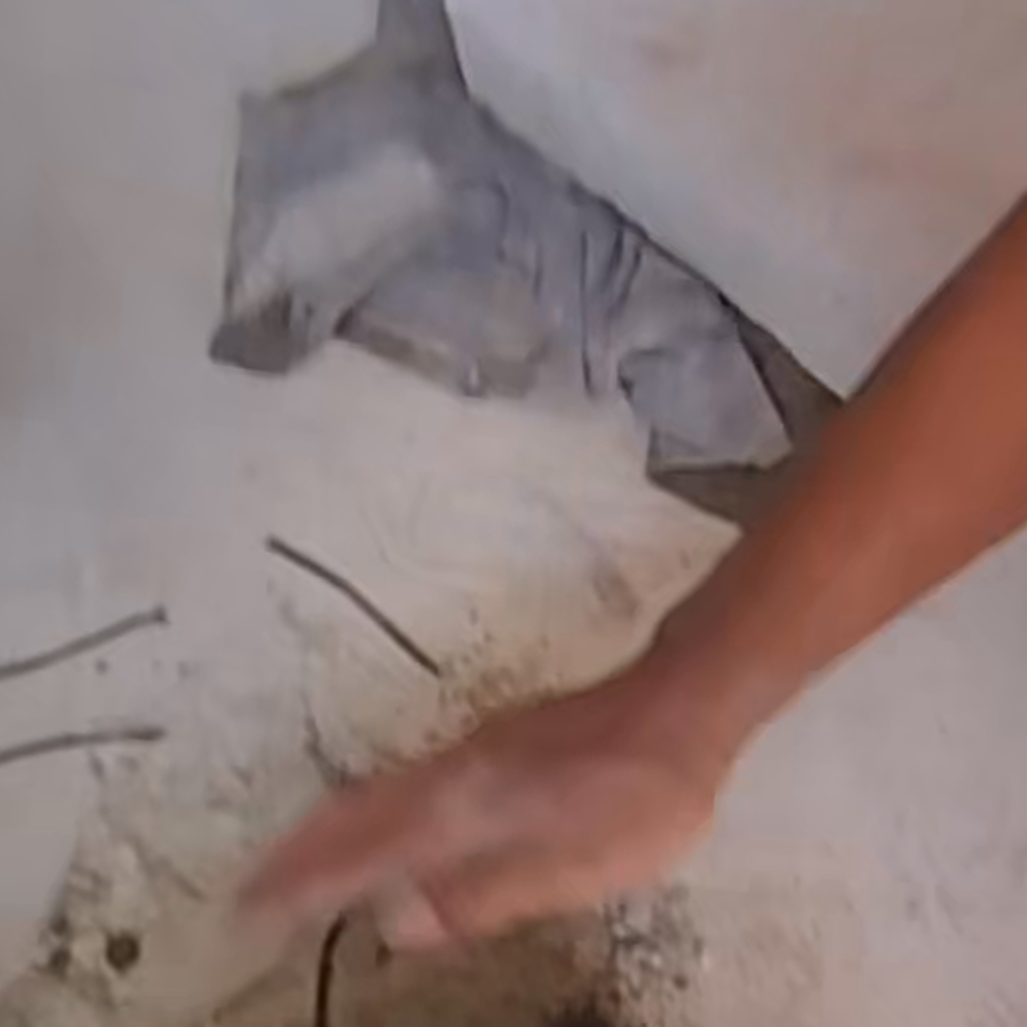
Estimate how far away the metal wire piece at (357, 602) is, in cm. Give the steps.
Endpoints: (267, 535), (443, 671)
Real size ≈ 10.3 cm
Apparent size = √((443 − 267)² + (671 − 535)²) = 222 px
Focal length ≈ 1440 px
Distance from the camera = focal length × real size / apparent size = 1440 × 10.3 / 222 = 66.8 cm
